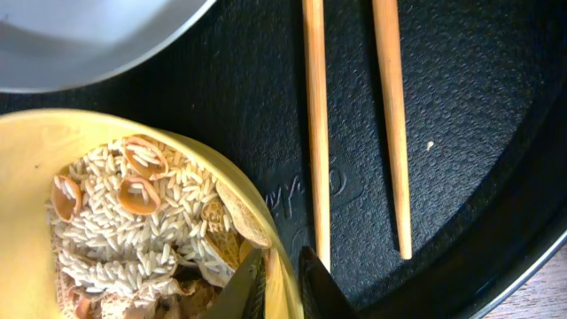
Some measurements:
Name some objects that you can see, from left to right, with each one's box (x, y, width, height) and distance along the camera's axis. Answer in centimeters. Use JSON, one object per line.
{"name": "black round tray", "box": [0, 0, 567, 317], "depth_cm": 10.6}
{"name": "gray bowl", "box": [0, 0, 215, 93], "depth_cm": 11.0}
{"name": "wooden chopstick", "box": [303, 0, 27, 271], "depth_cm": 10.3}
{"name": "wooden chopstick", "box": [373, 0, 39, 260], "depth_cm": 10.1}

